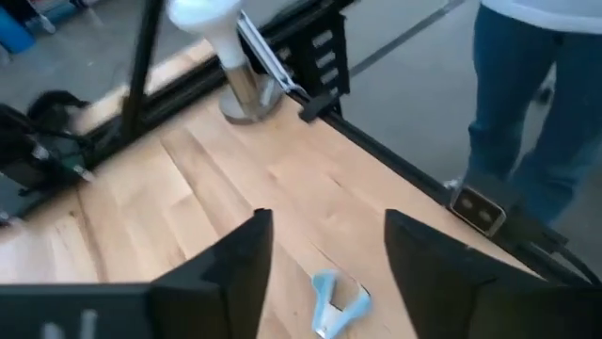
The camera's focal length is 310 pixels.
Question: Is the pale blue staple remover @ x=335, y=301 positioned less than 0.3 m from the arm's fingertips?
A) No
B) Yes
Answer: B

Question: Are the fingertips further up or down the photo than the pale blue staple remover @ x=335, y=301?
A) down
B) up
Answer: B

